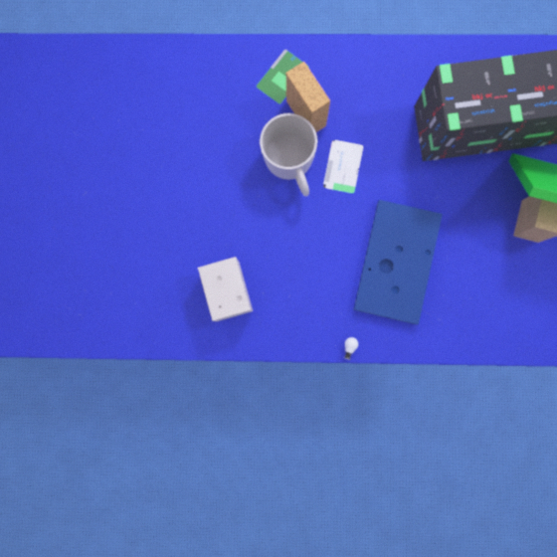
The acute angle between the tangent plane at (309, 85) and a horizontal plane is 0 deg.
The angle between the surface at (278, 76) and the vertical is 90 deg.
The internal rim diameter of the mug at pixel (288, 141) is 8 cm.
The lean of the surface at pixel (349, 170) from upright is 90 deg.
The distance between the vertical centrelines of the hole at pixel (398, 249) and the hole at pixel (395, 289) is 7 cm.
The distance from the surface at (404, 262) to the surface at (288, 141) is 29 cm.
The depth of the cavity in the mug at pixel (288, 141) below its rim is 7 cm.
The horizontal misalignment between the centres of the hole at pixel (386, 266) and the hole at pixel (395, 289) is 4 cm.
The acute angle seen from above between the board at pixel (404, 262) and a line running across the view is 77 deg.
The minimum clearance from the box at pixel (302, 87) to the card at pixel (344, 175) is 3 cm.
